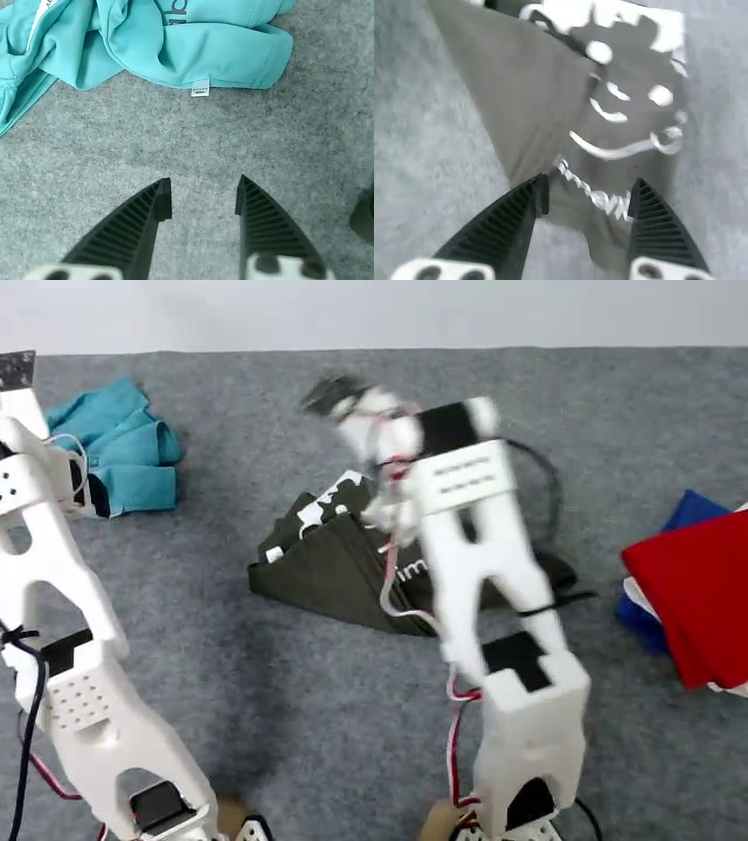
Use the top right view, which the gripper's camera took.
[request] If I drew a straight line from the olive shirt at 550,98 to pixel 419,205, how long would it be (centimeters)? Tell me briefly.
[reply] Straight-line distance, the olive shirt at 550,98 to pixel 419,205: 14.2 cm.
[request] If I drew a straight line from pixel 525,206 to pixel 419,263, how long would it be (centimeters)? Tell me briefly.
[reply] Straight-line distance, pixel 525,206 to pixel 419,263: 4.5 cm.
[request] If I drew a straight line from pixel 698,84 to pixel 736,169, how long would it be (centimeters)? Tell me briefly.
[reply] Straight-line distance, pixel 698,84 to pixel 736,169: 8.8 cm.
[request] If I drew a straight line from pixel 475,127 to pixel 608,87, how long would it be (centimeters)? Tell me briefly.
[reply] Straight-line distance, pixel 475,127 to pixel 608,87: 10.5 cm.
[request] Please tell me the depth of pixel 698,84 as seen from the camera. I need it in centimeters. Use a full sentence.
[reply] The distance from the camera to pixel 698,84 is 20.9 cm.
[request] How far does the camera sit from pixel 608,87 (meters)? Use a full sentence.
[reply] The camera is separated from pixel 608,87 by 0.181 m.
